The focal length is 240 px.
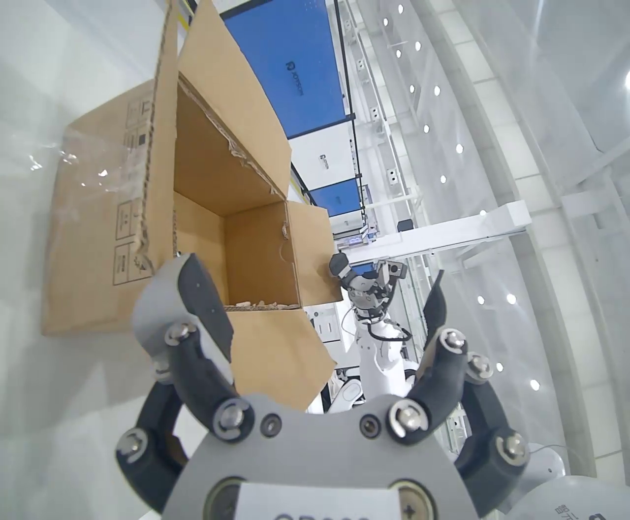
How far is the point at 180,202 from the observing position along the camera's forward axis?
400 millimetres

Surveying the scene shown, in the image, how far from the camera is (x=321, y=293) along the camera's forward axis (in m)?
0.495

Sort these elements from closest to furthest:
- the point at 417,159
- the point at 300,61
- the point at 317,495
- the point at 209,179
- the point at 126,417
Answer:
the point at 317,495
the point at 126,417
the point at 209,179
the point at 300,61
the point at 417,159

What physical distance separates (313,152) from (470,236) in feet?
12.412

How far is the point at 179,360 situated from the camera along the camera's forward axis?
6.8cm

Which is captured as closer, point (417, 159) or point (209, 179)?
point (209, 179)

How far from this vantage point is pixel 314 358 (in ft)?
1.115

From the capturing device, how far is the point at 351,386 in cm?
188.4

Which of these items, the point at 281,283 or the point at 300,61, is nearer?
the point at 281,283

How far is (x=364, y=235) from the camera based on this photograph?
647.1cm

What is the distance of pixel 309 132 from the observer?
10.333ft

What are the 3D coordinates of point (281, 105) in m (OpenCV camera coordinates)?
(-0.463, -1.787, 2.661)

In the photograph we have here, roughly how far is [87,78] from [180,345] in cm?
42.9

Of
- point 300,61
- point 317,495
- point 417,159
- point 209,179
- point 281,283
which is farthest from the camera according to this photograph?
point 417,159

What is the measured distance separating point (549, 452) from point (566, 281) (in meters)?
5.384

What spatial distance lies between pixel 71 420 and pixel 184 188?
0.335 metres

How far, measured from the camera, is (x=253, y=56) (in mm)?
2070

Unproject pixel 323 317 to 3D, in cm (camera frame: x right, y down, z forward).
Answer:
(2.1, 54.0, 221.5)

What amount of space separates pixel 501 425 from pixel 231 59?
16.79 inches

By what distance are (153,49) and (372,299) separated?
190.3 centimetres

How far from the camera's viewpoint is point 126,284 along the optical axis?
0.506ft

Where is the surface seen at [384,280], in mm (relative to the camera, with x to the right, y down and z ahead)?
(122, 40, 453)

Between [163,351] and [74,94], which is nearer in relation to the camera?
[163,351]
